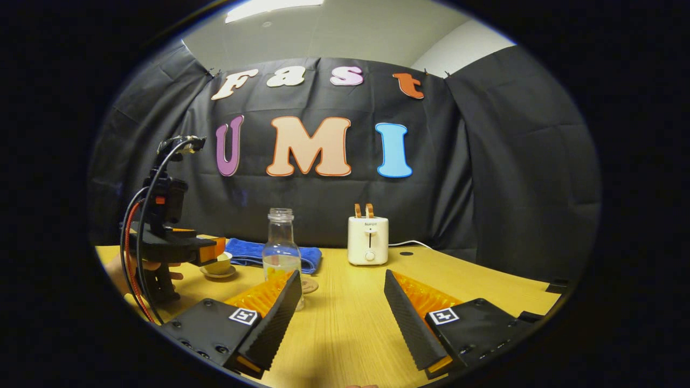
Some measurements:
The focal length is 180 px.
<question>I'd like the distance from the camera to the point at <253, 221>.</question>
<answer>0.724 m</answer>
<question>From where this photo was taken, how far away is the teacup? Answer 'NOT_FOUND' if you can't see it.</question>
<answer>0.267 m</answer>
<question>Locate the table and estimate the distance from the camera (metres). Answer 'NOT_FOUND' if you can't see it.</question>
<answer><424, 269>, 0.437 m</answer>
<question>Find which of the point at <374, 206> and the coaster near <309, 284> lies farther from the camera. Answer 'NOT_FOUND' if you can't see it.</question>
<answer>the point at <374, 206></answer>
<question>Give a pixel on the bottle, and its distance along the optical axis in metres. Answer 'NOT_FOUND' if you can't see it.</question>
<answer><281, 245>, 0.236 m</answer>
